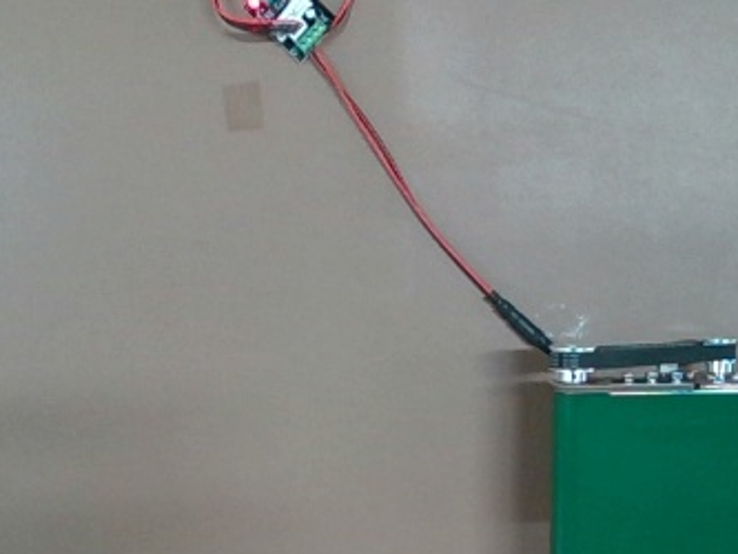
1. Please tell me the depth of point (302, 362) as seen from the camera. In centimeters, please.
Roughly 56.4 cm from the viewpoint.
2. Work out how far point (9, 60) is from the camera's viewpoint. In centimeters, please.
Looks like 55.1 cm.
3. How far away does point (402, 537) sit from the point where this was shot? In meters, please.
0.571 m from the camera.
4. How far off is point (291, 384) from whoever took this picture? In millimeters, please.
Point (291, 384) sits about 564 mm away.
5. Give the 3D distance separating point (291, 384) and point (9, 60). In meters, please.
Looks like 0.274 m.
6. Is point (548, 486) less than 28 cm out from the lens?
no
